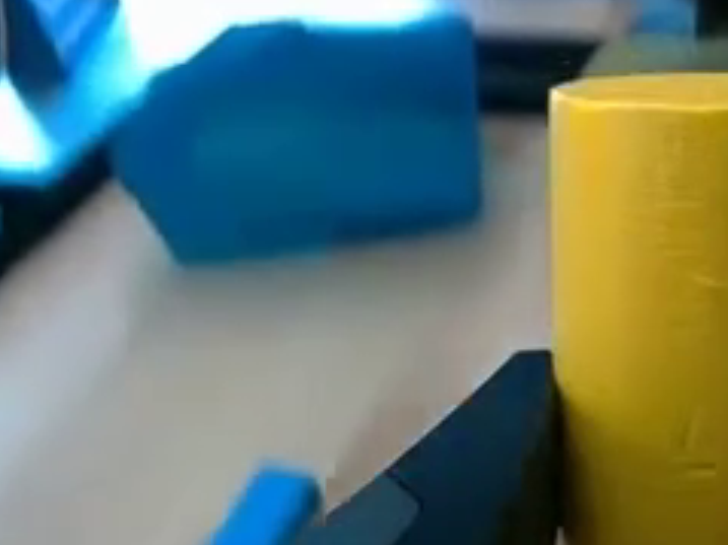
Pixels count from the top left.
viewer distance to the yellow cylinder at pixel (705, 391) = 0.083 m.
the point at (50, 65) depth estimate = 3.068 m.
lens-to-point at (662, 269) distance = 0.082 m.
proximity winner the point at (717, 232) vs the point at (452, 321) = The point at (717, 232).
